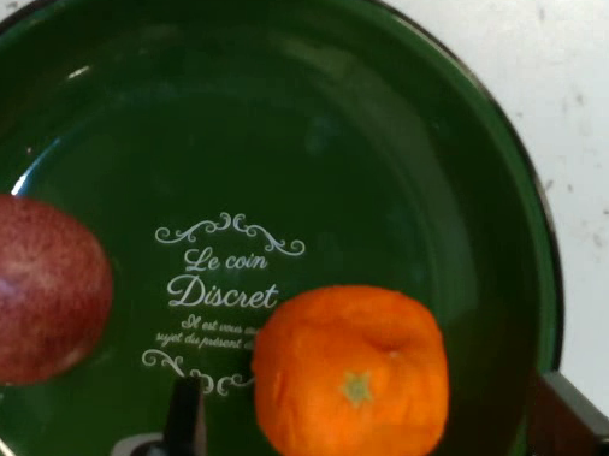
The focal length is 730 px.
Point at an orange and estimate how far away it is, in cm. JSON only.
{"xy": [349, 363], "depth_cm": 20.9}
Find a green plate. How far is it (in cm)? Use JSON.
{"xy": [260, 143], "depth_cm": 26.6}
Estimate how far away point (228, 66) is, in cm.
26.5
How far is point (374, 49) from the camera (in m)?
0.253
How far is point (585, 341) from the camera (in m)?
0.262
